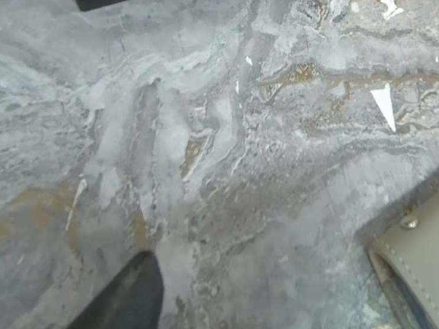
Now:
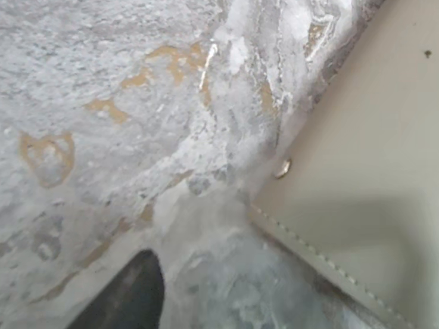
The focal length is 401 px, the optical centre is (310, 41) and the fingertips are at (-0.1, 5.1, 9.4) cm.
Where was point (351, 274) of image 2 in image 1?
out of view
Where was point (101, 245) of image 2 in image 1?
out of view
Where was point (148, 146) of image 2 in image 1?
[4, 305]
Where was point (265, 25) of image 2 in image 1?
[139, 150]
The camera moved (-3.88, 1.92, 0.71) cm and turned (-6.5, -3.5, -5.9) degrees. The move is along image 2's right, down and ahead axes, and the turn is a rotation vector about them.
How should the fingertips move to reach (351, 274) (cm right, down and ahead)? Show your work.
Match in image 1: out of view, so can't triangulate
Depth by eye ~ 10.3 cm
Right of the camera ~ 1.1 cm
Down from the camera ~ 5.6 cm
Offset = (right, down, depth) - fingertips = (1.1, 5.6, 10.3) - (-0.1, 5.1, 9.4) = (1.2, 0.5, 0.9) cm
Would closing now pinch that exact spot? maybe
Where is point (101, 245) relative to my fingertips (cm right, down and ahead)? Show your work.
Match in image 1: out of view, so can't triangulate
Depth by eye ~ 11.1 cm
Right of the camera ~ -5.8 cm
Down from the camera ~ 5.3 cm
Offset = (right, down, depth) - fingertips = (-5.8, 5.3, 11.1) - (-0.1, 5.1, 9.4) = (-5.7, 0.2, 1.7) cm
Would closing now pinch that exact spot? no
